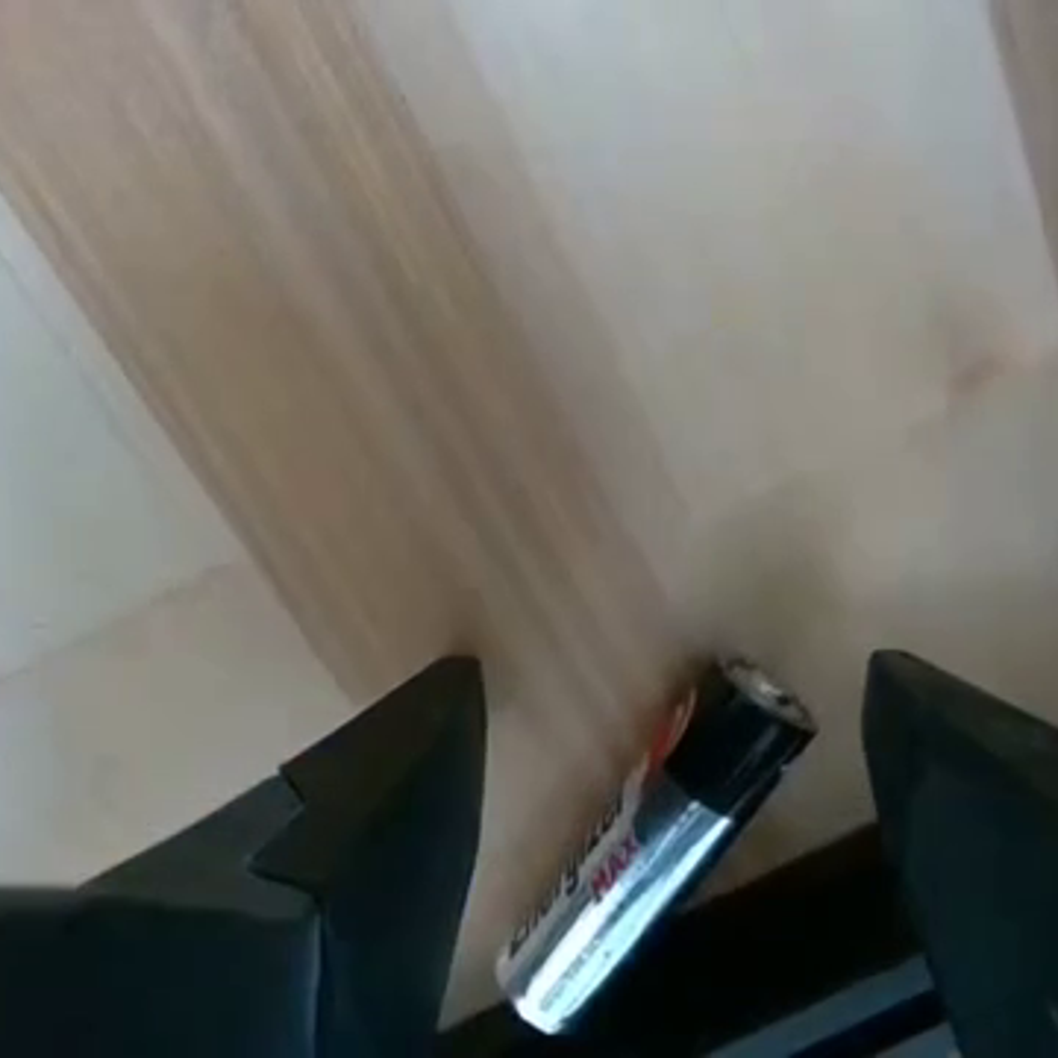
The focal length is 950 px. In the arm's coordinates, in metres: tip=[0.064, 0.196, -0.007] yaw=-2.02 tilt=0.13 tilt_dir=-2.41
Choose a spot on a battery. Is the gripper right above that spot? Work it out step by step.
Battery: at (736, 730)
Where the gripper would land: (677, 695)
Offset right in the picture ≈ 0.003 m
Offset up in the picture ≈ 0.004 m
Picture right, in the arm's axes = (cos(yaw), sin(yaw)) = (cos(-2.02), sin(-2.02)) = (-0.434, -0.901)
Picture up, in the arm's axes = (-sin(yaw), cos(yaw)) = (0.901, -0.434)
Move = offset right × picture right + offset up × picture up = 0.003 × (-0.434, -0.901) + 0.004 × (0.901, -0.434) = (0.002, -0.004) m
New position = tip + move = (0.064, 0.196) + (0.002, -0.004) = (0.066, 0.192) m
Length of the move = √(0.002² + (-0.004)²) = 0.004 m
Lined up (within 0.02 m)? 0.004 < 0.02, so yes
